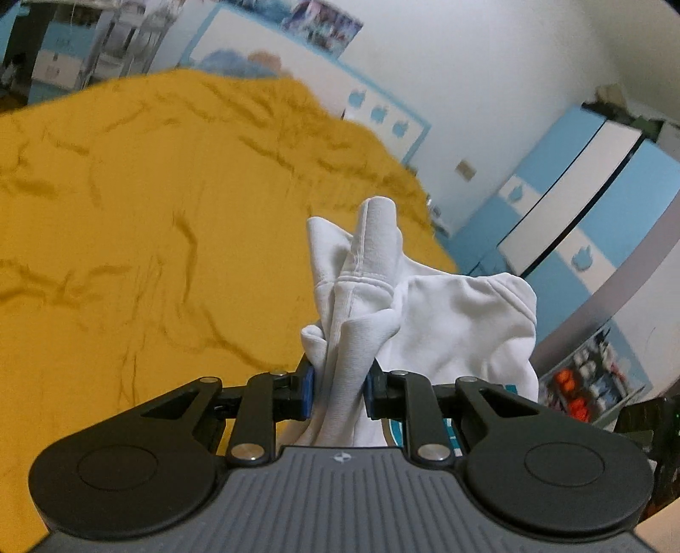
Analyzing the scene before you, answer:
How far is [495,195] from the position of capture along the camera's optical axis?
2.203 metres

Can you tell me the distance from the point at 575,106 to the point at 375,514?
2785mm

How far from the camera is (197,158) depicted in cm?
67.2

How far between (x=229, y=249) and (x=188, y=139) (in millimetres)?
438

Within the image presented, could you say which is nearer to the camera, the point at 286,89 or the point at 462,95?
the point at 286,89

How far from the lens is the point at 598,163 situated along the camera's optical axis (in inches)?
56.71

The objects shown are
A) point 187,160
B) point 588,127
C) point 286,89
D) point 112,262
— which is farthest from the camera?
point 588,127

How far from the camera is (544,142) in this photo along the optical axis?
6.174 ft

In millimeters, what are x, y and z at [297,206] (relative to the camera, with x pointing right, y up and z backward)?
(-112, 200, -805)

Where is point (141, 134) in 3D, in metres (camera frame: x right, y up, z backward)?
(-0.474, 0.354, -0.589)

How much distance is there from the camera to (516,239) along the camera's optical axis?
1.921 meters

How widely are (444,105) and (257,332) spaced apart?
197.9 cm

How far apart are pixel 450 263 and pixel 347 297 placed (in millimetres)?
1252

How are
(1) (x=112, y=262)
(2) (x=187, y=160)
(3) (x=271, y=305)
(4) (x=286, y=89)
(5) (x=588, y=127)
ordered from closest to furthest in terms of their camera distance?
(1) (x=112, y=262) → (3) (x=271, y=305) → (2) (x=187, y=160) → (4) (x=286, y=89) → (5) (x=588, y=127)

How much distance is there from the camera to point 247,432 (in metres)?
0.069

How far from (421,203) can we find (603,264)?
3.695 feet

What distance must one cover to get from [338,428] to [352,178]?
1182 mm

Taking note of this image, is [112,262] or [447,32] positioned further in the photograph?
[447,32]

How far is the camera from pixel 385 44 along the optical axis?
58.26 inches

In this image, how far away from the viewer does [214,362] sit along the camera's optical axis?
13.67 inches

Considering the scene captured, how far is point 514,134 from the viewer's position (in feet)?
6.274

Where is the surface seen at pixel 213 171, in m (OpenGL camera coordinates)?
(-0.298, 0.262, -0.671)

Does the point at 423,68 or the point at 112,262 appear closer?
the point at 112,262
